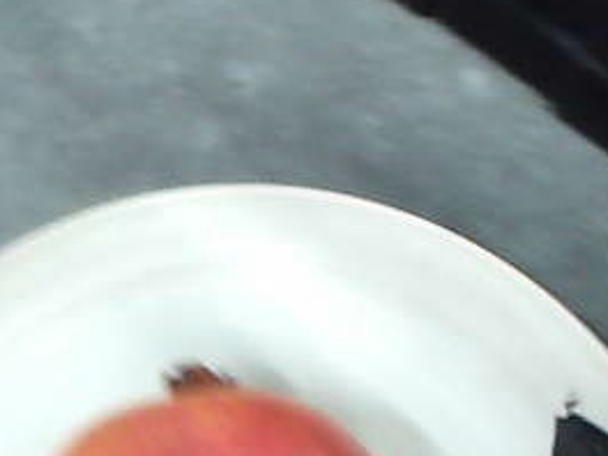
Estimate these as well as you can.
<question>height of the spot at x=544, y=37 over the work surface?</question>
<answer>1.9 centimetres</answer>
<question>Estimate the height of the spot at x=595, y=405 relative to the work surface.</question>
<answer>2.2 centimetres</answer>
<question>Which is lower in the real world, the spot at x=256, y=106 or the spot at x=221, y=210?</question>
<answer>the spot at x=256, y=106</answer>
